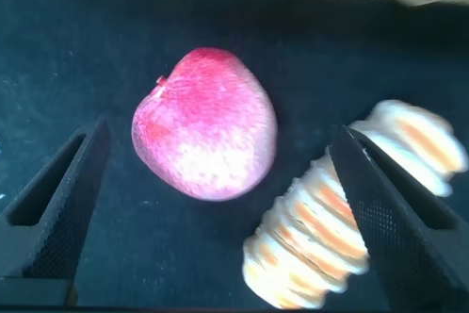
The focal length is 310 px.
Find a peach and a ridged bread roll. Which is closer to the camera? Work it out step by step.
Peach: pixel (206, 123), depth ~ 12.1 cm
Ridged bread roll: pixel (340, 228), depth ~ 16.0 cm
Comparison: 12.1 < 16.0
Closer: peach
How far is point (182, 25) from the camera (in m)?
0.164
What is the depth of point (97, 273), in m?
0.234
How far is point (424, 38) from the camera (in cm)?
15.6
